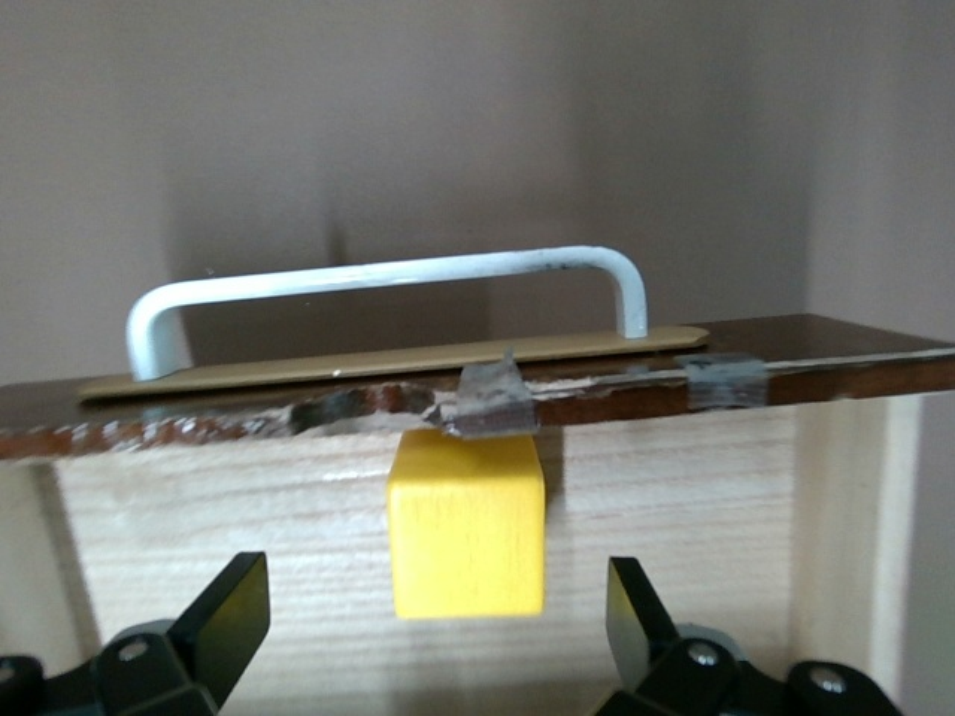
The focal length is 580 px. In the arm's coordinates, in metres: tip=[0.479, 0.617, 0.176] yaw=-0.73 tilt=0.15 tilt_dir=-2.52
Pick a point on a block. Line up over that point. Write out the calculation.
Block: at (466, 498)
Going straight down, the gripper lands at: (448, 533)
Gap right in the picture ≈ 0.006 m
Gap up in the picture ≈ 0.012 m
Picture right, in the arm's axes = (cos(yaw), sin(yaw)) = (cos(-0.73), sin(-0.73)) = (0.745, -0.667)
Picture up, in the arm's axes = (-sin(yaw), cos(yaw)) = (0.667, 0.745)
Move = gap right × picture right + gap up × picture up = 0.006 × (0.745, -0.667) + 0.012 × (0.667, 0.745) = (0.012, 0.005) m
Goal = tip + move = (0.479, 0.617) + (0.012, 0.005) = (0.491, 0.622) m
Length of the move = √(0.012² + 0.005²) = 0.013 m
Already lined up (within 0.02 m)? 0.013 < 0.02, so yes
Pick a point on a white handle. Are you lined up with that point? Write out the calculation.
White handle: at (154, 357)
Going straight down, the gripper lands at: (448, 533)
Gap right in the picture ≈ -0.097 m
Gap up in the picture ≈ 0.053 m
Picture right, in the arm's axes = (cos(yaw), sin(yaw)) = (cos(-0.73), sin(-0.73)) = (0.745, -0.667)
Picture up, in the arm's axes = (-sin(yaw), cos(yaw)) = (0.667, 0.745)
Move = gap right × picture right + gap up × picture up = -0.097 × (0.745, -0.667) + 0.053 × (0.667, 0.745) = (-0.037, 0.104) m
Goal = tip + move = (0.479, 0.617) + (-0.037, 0.104) = (0.442, 0.721) m
Length of the move = √((-0.037)² + 0.104²) = 0.110 m
Lined up (within 0.02 m)? 0.110 ≥ 0.02, so no
